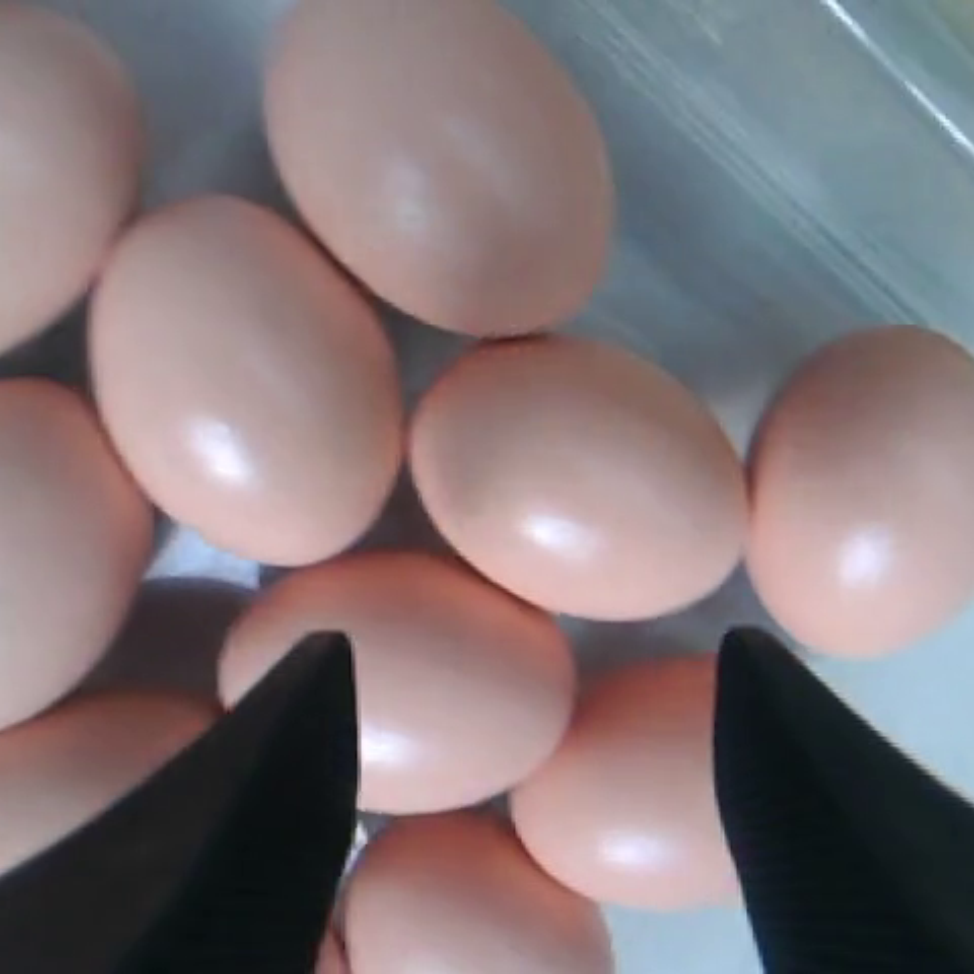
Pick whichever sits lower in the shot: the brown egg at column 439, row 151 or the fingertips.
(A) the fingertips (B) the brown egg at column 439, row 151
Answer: (A)
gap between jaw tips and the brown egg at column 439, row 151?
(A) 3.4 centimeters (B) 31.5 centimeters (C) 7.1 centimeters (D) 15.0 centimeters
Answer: (C)
